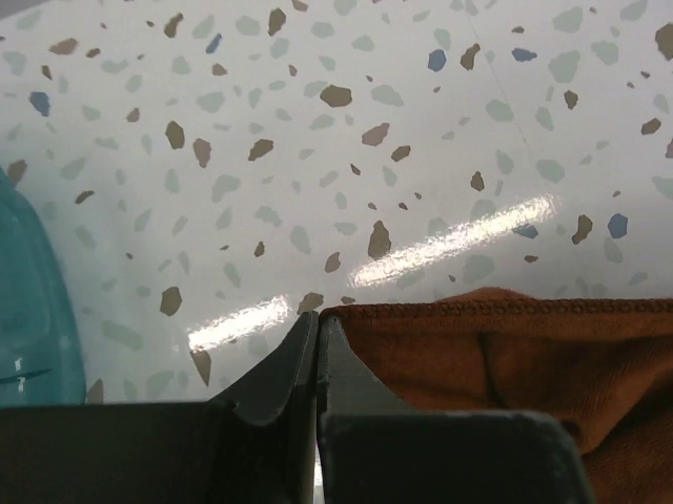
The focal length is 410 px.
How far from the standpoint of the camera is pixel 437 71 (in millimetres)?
271

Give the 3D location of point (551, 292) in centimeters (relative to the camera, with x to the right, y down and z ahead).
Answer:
(12.8, 2.3, 25.1)

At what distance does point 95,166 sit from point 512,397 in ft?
1.014

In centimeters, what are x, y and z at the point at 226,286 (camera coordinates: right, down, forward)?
(-7.5, 2.0, 26.4)

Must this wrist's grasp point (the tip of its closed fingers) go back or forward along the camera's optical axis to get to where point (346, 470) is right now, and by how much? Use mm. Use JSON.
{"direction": "back", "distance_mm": 117}

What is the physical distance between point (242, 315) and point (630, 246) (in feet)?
0.808

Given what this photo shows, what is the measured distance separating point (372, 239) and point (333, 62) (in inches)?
4.91

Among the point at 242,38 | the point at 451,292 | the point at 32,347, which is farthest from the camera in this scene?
the point at 242,38

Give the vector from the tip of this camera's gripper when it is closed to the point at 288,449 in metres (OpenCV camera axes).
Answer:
(0.000, 0.003, -0.090)

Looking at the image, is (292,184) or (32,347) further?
(292,184)

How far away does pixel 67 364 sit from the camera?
0.208 meters

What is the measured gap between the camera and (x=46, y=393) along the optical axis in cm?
18.8

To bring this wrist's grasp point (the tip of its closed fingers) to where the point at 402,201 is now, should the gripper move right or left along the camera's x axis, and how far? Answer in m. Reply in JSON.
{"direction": "right", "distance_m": 0.046}

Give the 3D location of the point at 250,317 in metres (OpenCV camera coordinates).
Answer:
(-0.059, 0.040, 0.261)

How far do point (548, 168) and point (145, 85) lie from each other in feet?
0.910

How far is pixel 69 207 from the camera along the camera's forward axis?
0.909ft

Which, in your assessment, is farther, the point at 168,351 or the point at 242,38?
the point at 242,38

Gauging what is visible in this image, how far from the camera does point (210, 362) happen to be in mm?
259

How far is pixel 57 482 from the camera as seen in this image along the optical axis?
3.0cm

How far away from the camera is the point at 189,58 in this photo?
284 mm

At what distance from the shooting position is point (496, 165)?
262mm

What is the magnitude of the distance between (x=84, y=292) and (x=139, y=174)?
8.6 centimetres

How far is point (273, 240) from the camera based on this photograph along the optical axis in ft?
0.870

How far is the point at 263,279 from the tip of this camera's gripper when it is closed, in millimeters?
123

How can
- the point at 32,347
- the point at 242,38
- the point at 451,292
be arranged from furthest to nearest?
the point at 242,38
the point at 451,292
the point at 32,347

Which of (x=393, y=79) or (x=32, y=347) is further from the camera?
(x=393, y=79)

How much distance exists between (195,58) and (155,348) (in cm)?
19.9
